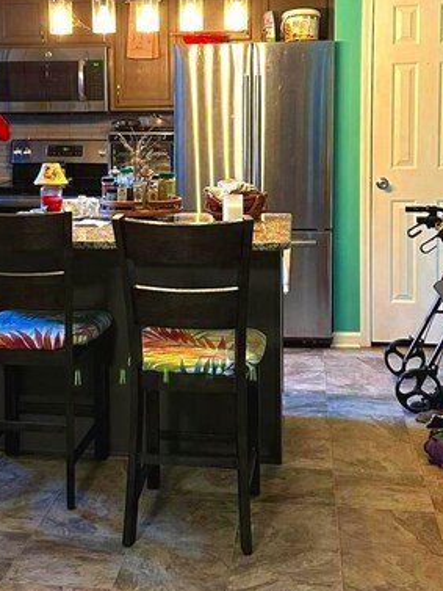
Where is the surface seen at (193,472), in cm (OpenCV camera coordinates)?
(-11, 69, 374)

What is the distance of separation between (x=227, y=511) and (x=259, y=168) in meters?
2.51

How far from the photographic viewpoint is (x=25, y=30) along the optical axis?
5.86 metres

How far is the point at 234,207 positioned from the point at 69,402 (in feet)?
3.20

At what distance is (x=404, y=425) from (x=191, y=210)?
180 cm

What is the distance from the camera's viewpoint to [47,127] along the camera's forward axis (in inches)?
245

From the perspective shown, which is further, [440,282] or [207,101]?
[207,101]

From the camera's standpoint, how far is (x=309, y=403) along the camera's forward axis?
4.58 meters

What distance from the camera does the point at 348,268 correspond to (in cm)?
558

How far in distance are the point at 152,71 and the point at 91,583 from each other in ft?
12.2

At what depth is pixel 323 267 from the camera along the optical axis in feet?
18.1

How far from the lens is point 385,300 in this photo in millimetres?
5591

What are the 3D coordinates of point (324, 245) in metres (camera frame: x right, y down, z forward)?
(0.60, -0.30, 5.48)

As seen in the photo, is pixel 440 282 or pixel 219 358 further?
pixel 440 282

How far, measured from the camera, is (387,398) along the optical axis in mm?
4668

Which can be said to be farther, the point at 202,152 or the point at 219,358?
the point at 202,152

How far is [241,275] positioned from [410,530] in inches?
42.3

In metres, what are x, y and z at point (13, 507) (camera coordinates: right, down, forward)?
(-0.75, 0.75, 3.39)

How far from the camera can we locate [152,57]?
5782 mm

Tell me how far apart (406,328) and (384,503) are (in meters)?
2.27

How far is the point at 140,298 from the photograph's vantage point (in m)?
3.00

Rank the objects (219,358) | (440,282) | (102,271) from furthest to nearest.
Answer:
1. (440,282)
2. (102,271)
3. (219,358)

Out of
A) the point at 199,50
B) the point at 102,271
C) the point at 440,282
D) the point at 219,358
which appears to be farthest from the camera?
the point at 199,50
